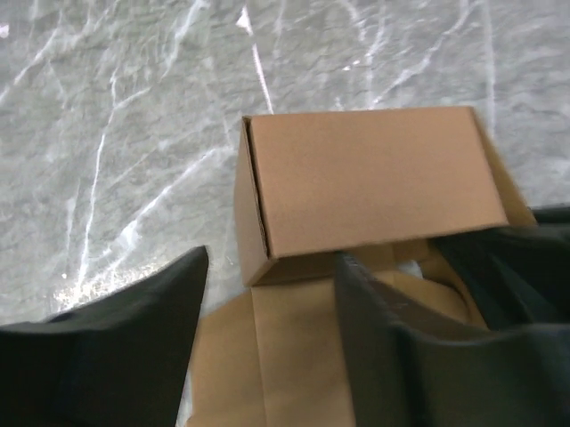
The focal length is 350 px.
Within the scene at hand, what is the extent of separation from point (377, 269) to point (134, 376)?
18.3cm

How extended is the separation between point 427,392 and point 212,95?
24.7cm

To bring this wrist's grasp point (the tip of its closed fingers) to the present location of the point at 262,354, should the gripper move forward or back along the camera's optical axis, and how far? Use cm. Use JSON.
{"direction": "forward", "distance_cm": 7.0}

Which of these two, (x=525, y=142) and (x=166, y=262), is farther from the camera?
(x=525, y=142)

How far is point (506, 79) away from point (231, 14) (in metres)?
0.237

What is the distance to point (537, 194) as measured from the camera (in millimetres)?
272

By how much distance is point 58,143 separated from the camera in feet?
0.781

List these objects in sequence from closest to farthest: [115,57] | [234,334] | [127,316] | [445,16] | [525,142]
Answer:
[127,316] < [234,334] < [115,57] < [525,142] < [445,16]

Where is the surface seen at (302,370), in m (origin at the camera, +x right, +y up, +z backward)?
(0.012, -0.098, -0.220)

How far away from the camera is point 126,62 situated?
25.8 cm

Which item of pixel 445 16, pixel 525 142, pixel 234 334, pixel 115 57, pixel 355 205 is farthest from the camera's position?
pixel 445 16

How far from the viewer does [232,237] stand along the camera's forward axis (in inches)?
9.31

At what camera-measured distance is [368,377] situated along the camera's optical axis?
87mm

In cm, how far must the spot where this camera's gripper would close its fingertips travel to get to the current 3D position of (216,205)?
10.3

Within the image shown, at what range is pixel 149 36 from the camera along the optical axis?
265mm

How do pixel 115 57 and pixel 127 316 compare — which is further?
pixel 115 57

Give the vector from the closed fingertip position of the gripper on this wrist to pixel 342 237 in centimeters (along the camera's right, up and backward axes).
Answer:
(2.8, 1.0, 1.5)

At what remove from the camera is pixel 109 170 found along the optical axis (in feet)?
0.780

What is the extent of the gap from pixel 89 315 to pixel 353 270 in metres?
0.076

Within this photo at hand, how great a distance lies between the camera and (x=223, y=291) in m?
0.228

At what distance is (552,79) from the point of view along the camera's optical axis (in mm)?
300

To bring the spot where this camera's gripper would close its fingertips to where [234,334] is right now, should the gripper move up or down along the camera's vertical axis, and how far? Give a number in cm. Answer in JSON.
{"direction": "down", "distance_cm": 5.8}

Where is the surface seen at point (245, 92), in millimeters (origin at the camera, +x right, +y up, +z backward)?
(-29, 93, -263)

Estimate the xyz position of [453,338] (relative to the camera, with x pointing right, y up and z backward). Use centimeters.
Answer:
(3.0, -2.2, -6.1)

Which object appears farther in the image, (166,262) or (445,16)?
(445,16)

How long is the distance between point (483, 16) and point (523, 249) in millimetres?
271

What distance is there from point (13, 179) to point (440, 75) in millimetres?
328
